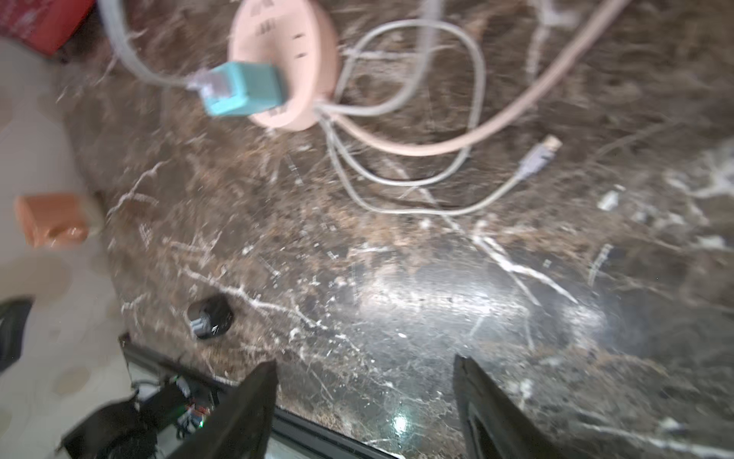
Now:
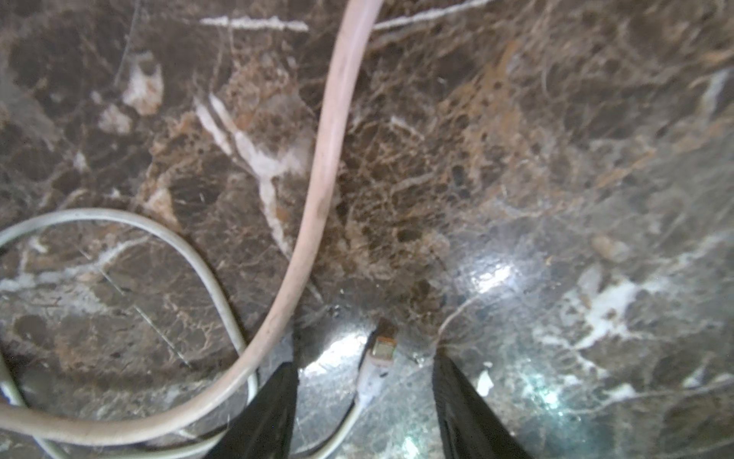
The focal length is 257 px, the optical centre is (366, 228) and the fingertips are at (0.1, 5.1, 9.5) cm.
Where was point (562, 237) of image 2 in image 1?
[723, 109]
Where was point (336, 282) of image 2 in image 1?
[549, 100]
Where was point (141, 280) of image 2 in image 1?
[436, 70]
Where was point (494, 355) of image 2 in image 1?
[627, 181]
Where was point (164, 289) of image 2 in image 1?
[446, 78]
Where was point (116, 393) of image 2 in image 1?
[381, 134]
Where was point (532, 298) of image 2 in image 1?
[676, 147]
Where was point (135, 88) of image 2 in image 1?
out of view
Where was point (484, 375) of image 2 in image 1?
[611, 193]
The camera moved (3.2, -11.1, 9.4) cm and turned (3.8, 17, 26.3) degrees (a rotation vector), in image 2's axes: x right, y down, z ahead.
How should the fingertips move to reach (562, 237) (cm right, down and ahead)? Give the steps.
In image 1: (723, 109)
Lens distortion: small
Corrected for the turn = (723, 109) rotated by (-3.8, -17, -26.3) degrees = (500, 63)
Parallax in y = 63 - 237 = -174 px
Pixels from centre = 63 - 228 = -165 px
Depth = (focal length * move down - pixels from centre * move ahead) / parallax = (257 * (-11.1) - (-165) * 9.4) / (-174) = (-2852.7 - (-1551)) / (-174) = -1301.7 / (-174) = 7.5 cm
Right of the camera = (x - centre x) * depth / focal length = (562 - 366) * 7.5 / 257 = 5.7 cm
Down from the camera = (y - centre y) * depth / focal length = (237 - 228) * 7.5 / 257 = 0.3 cm
From the fingertips = (right, down, depth) - fingertips = (5.7, 0.3, 7.5) - (0.1, 5.1, 9.5) = (5.6, -4.8, -2.0) cm
Between the fingers? no
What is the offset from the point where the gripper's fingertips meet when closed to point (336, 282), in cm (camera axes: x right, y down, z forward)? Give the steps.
In image 1: (549, 100)
Lens distortion: small, but non-square pixels can throw off triangulation
Depth by eye ~ 9.0 cm
Right of the camera = (x - centre x) * depth / focal length = (336 - 366) * 9.0 / 257 = -1.1 cm
Down from the camera = (y - centre y) * depth / focal length = (282 - 228) * 9.0 / 257 = 1.9 cm
From the fingertips = (right, down, depth) - fingertips = (-1.1, 1.9, 9.0) - (0.1, 5.1, 9.5) = (-1.2, -3.2, -0.5) cm
Between the fingers? no
